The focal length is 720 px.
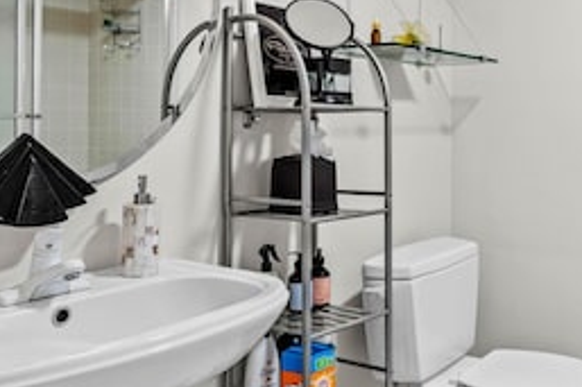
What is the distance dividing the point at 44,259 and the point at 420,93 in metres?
1.48

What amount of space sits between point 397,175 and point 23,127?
50.8 inches

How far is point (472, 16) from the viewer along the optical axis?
8.71 ft

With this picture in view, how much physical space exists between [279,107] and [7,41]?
66 cm

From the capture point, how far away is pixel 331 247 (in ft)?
7.40

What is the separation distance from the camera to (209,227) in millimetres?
1904

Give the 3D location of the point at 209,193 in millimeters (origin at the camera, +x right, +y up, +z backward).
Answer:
(-192, 6, -1897)

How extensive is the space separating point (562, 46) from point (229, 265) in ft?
4.59

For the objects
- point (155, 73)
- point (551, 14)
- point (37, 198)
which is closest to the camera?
point (37, 198)

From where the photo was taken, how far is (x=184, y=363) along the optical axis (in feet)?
4.26

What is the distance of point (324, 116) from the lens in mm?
2199

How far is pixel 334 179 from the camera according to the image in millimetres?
1939

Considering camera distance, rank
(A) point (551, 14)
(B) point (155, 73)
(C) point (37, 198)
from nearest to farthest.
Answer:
(C) point (37, 198)
(B) point (155, 73)
(A) point (551, 14)

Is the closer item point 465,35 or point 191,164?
point 191,164

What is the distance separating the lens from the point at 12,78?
1547mm

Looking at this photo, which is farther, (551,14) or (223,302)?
(551,14)

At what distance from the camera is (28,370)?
1143mm

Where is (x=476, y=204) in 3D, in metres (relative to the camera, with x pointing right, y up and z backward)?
(0.71, -0.04, -2.70)

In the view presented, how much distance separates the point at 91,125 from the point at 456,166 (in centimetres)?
151

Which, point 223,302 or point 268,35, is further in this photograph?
point 268,35

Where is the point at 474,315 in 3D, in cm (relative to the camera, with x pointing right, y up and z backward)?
(65, -43, -251)

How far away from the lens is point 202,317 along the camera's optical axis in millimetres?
1345

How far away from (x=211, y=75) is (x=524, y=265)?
1384 mm
